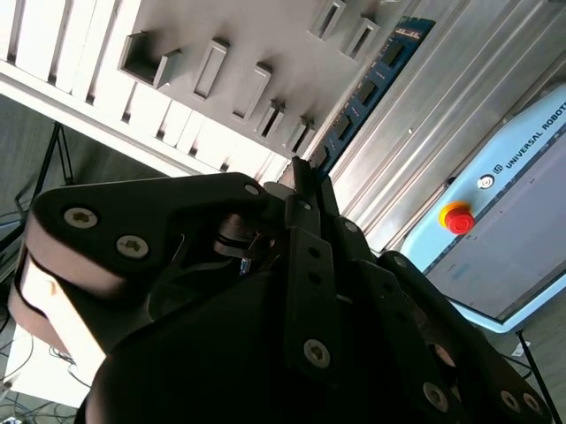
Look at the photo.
Distance of the spot at pixel (401,49) relative to the spot at pixel (486,366), in cm?
11.5 centimetres

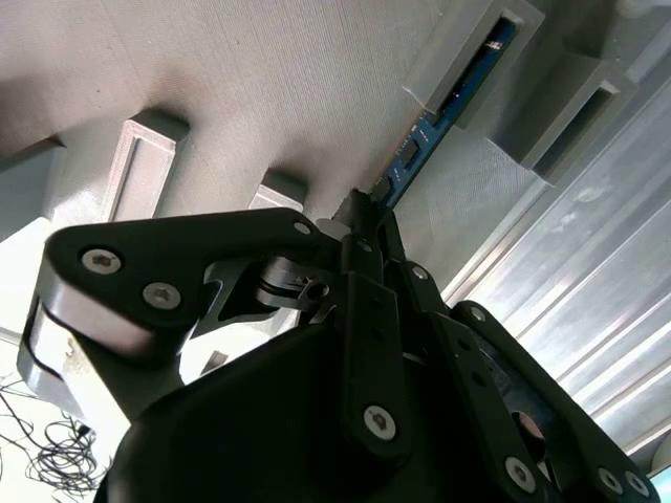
Distance of the spot at pixel (592,221) relative to the spot at pixel (266,67), in cm?
14.2 centimetres

